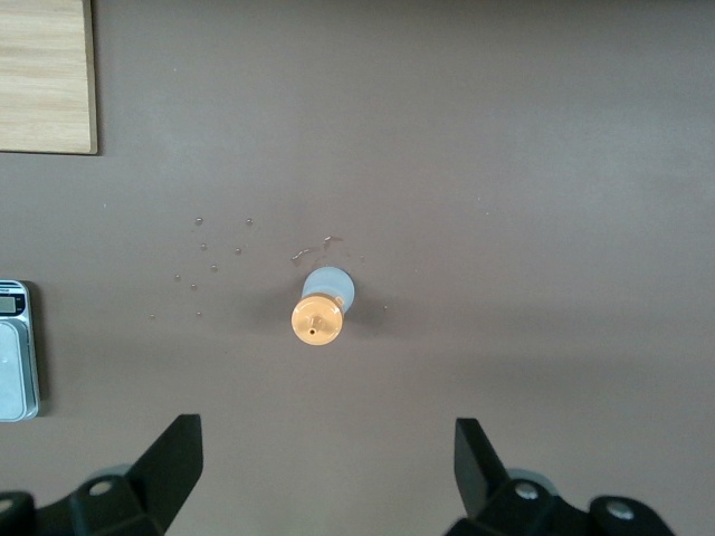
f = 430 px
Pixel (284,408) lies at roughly 0.636 m from the camera.
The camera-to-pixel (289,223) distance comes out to 0.595 m.
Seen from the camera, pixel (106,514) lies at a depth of 0.097 m.
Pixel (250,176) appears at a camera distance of 0.587 m.
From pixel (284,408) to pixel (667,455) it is 0.577 m.
